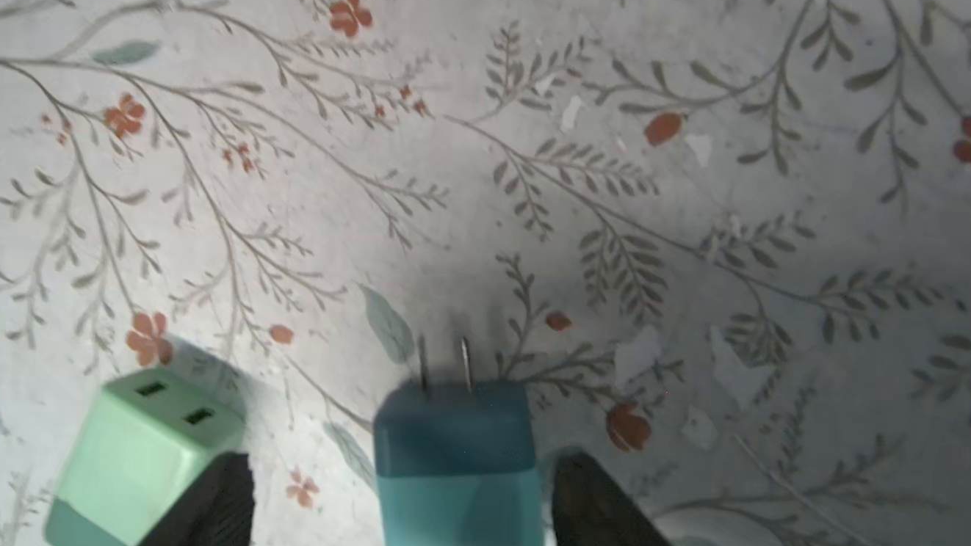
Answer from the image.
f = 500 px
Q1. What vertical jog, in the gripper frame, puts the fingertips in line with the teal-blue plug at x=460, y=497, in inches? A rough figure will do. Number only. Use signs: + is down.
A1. 1

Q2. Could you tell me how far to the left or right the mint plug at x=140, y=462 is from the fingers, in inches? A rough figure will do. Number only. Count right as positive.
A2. -3

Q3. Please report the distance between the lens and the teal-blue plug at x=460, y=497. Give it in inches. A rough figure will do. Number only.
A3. 5

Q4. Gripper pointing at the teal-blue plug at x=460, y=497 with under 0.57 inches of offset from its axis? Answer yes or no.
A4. No.

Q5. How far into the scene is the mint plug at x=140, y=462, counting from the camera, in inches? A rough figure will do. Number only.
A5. 6

